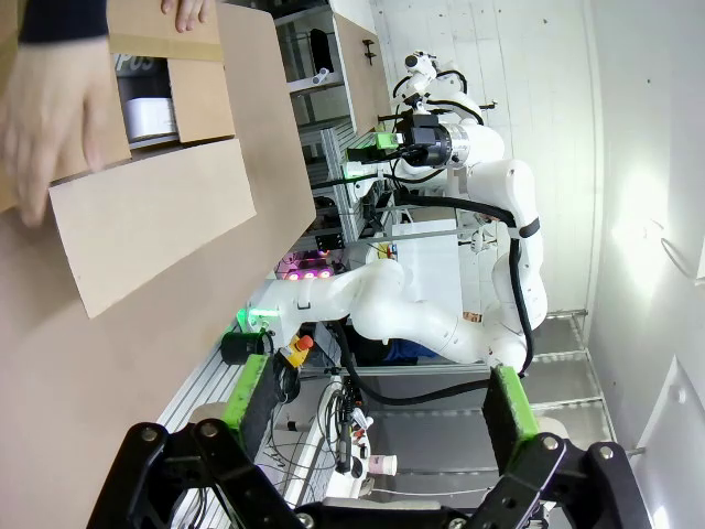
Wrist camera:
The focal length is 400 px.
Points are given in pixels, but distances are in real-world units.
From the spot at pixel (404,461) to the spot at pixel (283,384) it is 2.07 metres.
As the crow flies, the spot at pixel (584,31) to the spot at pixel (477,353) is 3.15 metres.
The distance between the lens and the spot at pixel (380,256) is 2.16 metres.
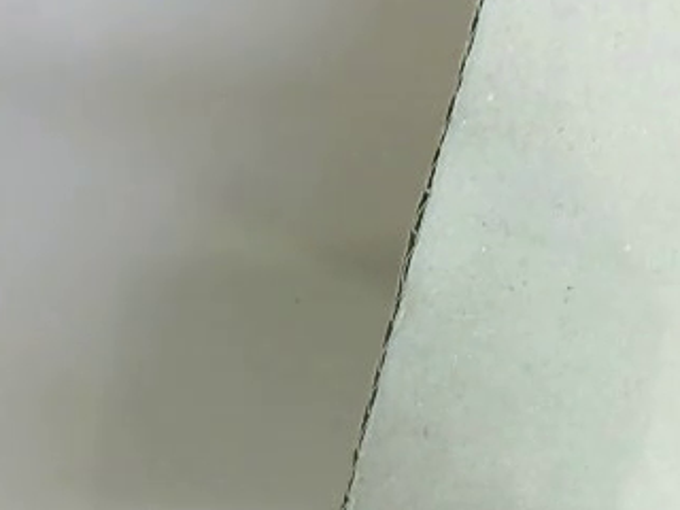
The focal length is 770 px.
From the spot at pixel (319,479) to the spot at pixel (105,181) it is 0.13 metres.
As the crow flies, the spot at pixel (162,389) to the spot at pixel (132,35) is 0.12 metres.
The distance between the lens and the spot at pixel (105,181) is 0.25 metres.
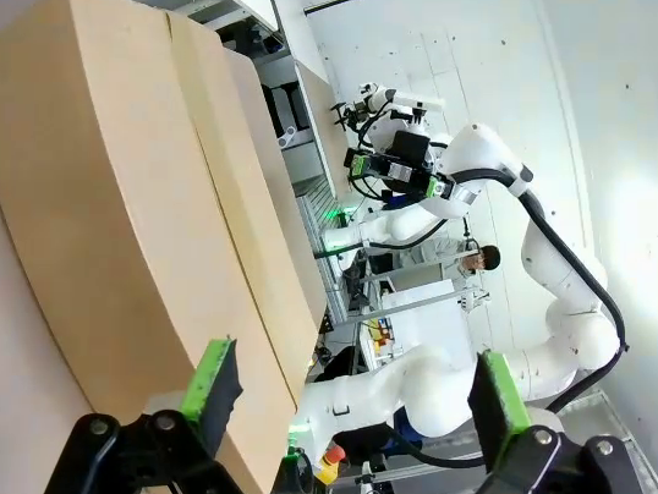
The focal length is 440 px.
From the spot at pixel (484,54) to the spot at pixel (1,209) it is 3.42 metres.
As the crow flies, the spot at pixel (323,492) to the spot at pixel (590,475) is 1.03 metres.
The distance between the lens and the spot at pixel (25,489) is 0.19 metres.
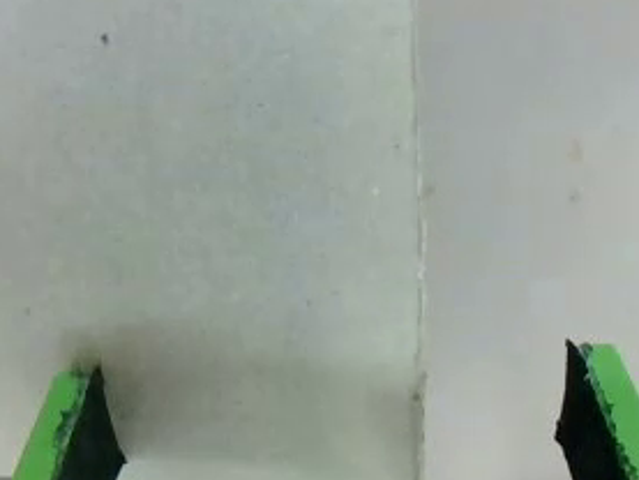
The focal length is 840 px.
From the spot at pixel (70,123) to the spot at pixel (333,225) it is 0.04 metres.
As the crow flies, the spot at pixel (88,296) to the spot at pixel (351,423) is 0.05 metres.
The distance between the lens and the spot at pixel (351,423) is 0.14 metres.
